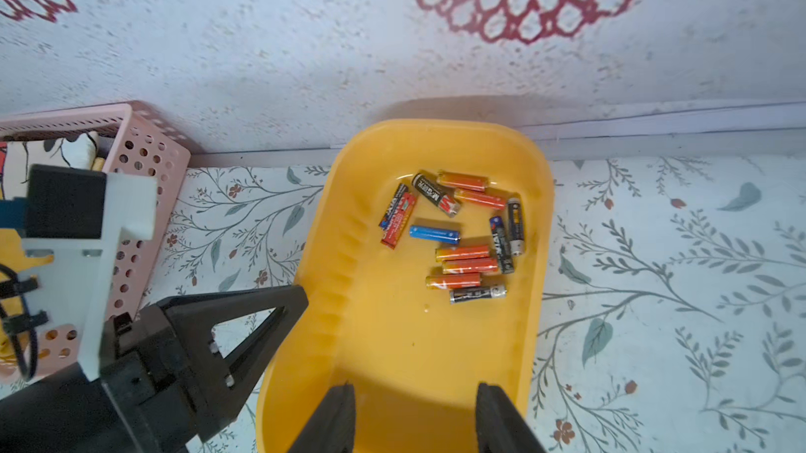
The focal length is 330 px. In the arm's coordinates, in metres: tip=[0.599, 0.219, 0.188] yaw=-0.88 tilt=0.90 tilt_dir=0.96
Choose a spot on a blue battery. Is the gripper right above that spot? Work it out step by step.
Blue battery: at (419, 232)
Spot straight below the gripper: (487, 382)
Error right in the image ≈ -0.047 m
Error up in the image ≈ 0.109 m
Image right, in the arm's axes = (cos(yaw), sin(yaw)) = (cos(-0.88), sin(-0.88)) = (0.637, -0.771)
Image up, in the arm's axes = (-sin(yaw), cos(yaw)) = (0.771, 0.637)
Move = error right × image right + error up × image up = -0.047 × (0.637, -0.771) + 0.109 × (0.771, 0.637) = (0.054, 0.106) m
New position = tip + move = (0.599, 0.219) + (0.054, 0.106) = (0.653, 0.325) m
Length of the move = √(0.054² + 0.106²) = 0.119 m
Lined up (within 0.02 m)? 0.119 ≥ 0.02, so no
